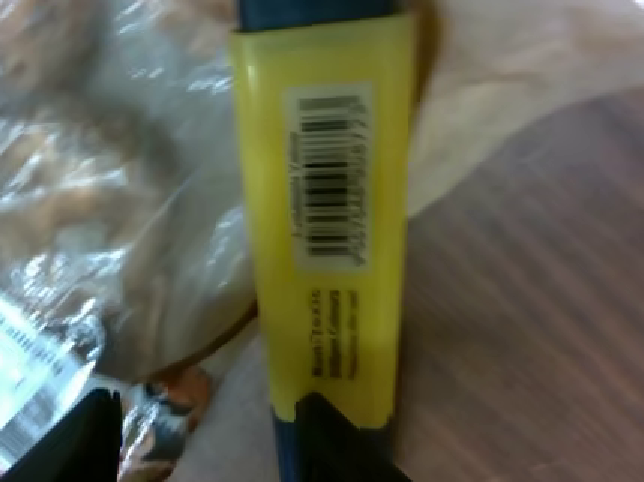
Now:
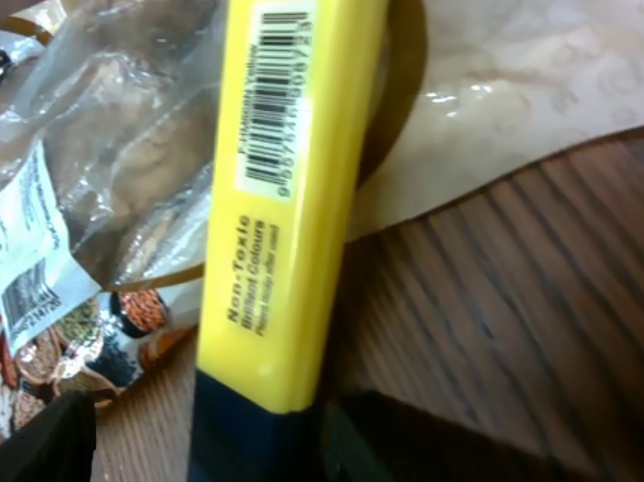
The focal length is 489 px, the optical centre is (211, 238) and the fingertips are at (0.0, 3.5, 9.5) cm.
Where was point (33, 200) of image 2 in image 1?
out of view
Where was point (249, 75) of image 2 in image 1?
[294, 162]
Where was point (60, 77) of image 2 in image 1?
out of view
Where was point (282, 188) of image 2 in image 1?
[357, 258]
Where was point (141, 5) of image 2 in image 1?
[42, 53]
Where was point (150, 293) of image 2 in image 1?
[191, 370]
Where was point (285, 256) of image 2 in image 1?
[370, 310]
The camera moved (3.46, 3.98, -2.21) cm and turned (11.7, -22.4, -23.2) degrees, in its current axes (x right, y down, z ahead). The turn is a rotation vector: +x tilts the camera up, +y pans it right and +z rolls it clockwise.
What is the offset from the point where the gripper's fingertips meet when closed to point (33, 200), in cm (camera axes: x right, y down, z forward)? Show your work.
Same point in image 1: out of view, so can't triangulate
Depth by eye ≈ 13.7 cm
Right of the camera = (x - centre x) · depth / focal length = (33 - 211) · 13.7 / 489 = -5.0 cm
Down from the camera = (y - centre y) · depth / focal length = (200 - 238) · 13.7 / 489 = -1.1 cm
From the fingertips = (right, down, depth) - fingertips = (-5.0, -1.1, 13.7) - (0.0, 3.5, 9.5) = (-5.0, -4.6, 4.2) cm
Between the fingers? no
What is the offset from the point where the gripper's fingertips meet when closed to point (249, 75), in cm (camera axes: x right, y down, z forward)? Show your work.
Same point in image 1: (294, 162)
Lens distortion: small
Corrected for the turn = (294, 162) rotated by (-11.7, 22.4, 23.2) degrees = (518, 345)
Shift in y = 345 - 75 = 270 px
Pixels from centre = 345 - 238 = 107 px
Depth = (focal length · move down - pixels from centre · move ahead) / shift = (489 · 3.98 - 107 · (-2.21)) / 270 = (1946.22 - (-236.47)) / 270 = 2182.69 / 270 = 8.1 cm
Right of the camera = (x - centre x) · depth / focal length = (249 - 211) · 8.1 / 489 = 0.6 cm
Down from the camera = (y - centre y) · depth / focal length = (75 - 238) · 8.1 / 489 = -2.7 cm
From the fingertips = (right, down, depth) - fingertips = (0.6, -2.7, 8.1) - (0.0, 3.5, 9.5) = (0.6, -6.2, -1.4) cm
Between the fingers? no
